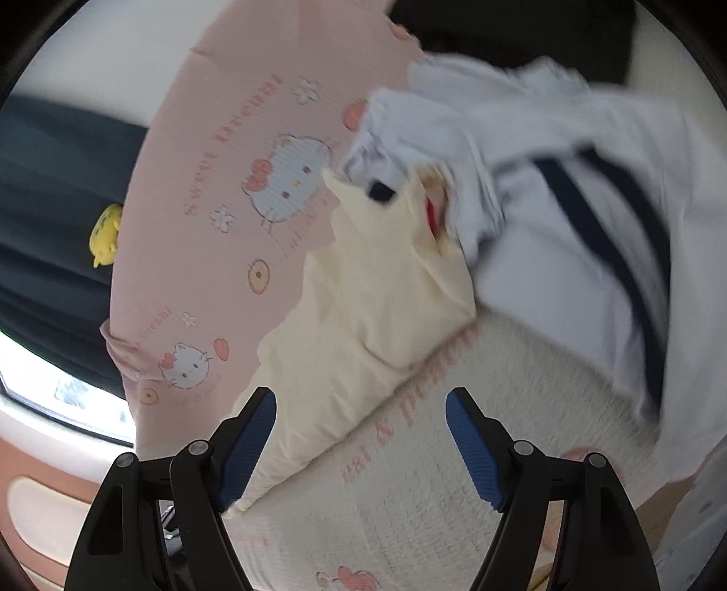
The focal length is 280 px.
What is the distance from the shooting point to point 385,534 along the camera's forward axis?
154 mm

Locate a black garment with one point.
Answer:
(522, 27)

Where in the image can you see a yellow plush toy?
(105, 234)

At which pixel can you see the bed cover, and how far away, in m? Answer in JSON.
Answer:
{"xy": [218, 227], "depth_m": 0.490}

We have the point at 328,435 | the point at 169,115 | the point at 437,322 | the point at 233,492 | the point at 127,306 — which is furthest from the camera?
the point at 127,306

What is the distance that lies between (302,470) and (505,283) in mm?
268

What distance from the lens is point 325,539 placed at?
0.199m

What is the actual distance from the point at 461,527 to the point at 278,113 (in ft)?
1.938

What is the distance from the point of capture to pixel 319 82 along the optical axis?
1.221 ft

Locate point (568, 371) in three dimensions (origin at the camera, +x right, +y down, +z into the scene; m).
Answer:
(0.101, 0.030, 0.107)

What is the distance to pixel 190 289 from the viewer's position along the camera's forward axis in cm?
54.8

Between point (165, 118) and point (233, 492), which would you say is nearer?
point (233, 492)

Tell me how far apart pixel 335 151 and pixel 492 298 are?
1.380 ft

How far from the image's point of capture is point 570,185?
0.299 ft

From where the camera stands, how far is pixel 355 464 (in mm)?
205

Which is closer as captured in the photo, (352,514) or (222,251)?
(352,514)

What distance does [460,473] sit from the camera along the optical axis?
13.4 cm

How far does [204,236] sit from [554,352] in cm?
59.1

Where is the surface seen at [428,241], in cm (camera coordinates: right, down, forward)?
(4.1, -4.1, 16.2)

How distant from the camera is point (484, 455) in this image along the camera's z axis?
0.068 metres
